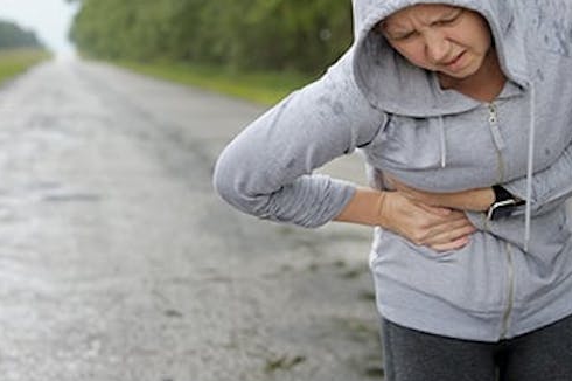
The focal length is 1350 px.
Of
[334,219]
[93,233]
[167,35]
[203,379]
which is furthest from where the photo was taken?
[167,35]

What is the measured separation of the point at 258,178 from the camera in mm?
2443

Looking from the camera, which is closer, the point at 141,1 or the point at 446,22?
the point at 446,22

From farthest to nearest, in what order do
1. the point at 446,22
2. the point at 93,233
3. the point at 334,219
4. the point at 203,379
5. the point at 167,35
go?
the point at 167,35 → the point at 93,233 → the point at 203,379 → the point at 334,219 → the point at 446,22

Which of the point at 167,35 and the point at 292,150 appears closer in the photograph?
the point at 292,150

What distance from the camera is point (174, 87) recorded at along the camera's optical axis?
145 feet

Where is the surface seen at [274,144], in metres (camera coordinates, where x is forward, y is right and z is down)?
(2.40, -0.02, -0.08)

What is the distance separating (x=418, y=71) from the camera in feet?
7.84

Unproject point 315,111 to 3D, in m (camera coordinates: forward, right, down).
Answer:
(2.39, 0.05, -0.14)

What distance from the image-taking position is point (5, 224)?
33.2 ft

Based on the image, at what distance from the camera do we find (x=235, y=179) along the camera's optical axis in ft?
8.08

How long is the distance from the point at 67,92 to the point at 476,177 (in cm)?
3625

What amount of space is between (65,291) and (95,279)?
1.35ft

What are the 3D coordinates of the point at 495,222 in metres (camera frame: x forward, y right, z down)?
(2.52, 0.39, 0.06)

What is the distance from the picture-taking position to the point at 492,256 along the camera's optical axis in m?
2.52

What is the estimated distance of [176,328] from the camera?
662 cm

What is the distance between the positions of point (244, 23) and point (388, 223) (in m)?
46.5

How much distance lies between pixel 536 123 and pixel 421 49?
11.4 inches

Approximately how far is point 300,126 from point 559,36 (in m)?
0.49

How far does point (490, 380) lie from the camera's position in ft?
8.46

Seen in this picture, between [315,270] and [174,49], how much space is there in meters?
61.4

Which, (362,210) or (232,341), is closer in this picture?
(362,210)

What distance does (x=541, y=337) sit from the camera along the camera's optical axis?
2532mm
